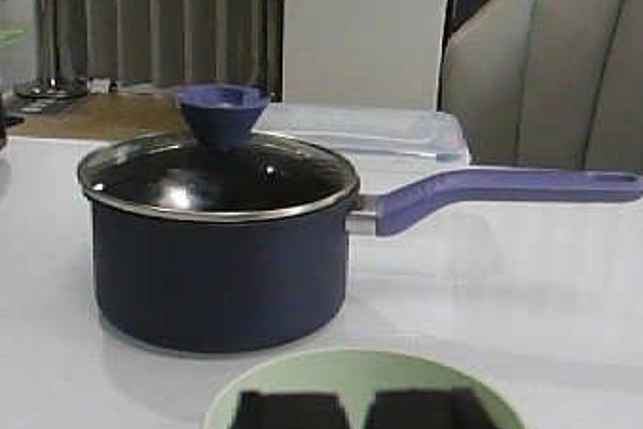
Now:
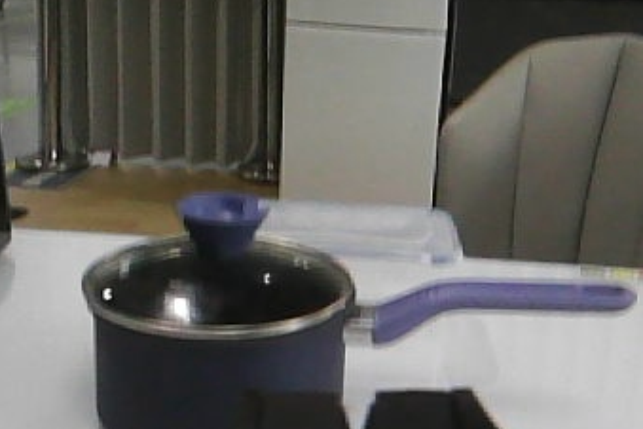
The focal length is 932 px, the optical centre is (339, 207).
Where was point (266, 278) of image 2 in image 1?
[267, 167]
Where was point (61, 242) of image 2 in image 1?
[59, 147]
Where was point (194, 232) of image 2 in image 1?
[192, 124]
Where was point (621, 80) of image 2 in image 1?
out of view
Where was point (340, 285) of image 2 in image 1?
[344, 177]
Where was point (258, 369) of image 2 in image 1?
[259, 252]
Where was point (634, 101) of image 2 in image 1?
out of view
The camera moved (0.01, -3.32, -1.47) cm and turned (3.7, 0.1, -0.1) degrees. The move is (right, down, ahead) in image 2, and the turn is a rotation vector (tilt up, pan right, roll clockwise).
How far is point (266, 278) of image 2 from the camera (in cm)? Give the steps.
Same point in image 1: (267, 167)
Lens distortion: small
With the camera's turn undone = (267, 167) rotated by (-3.7, -0.1, 0.1) degrees = (265, 227)
Disparity in y = 227 - 278 = -51 px
Pixels from centre = 227 - 207 = 20 px
Depth = (focal length * move down - pixels from centre * move ahead) / disparity = (932 * (-3.32) - 20 * (-1.47)) / (-51) = (-3094.24 - (-29.4)) / (-51) = -3064.84 / (-51) = 60.1 cm
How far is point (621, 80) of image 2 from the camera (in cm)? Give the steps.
Same point in image 1: out of view, so can't triangulate
Depth by eye ~ 161.2 cm
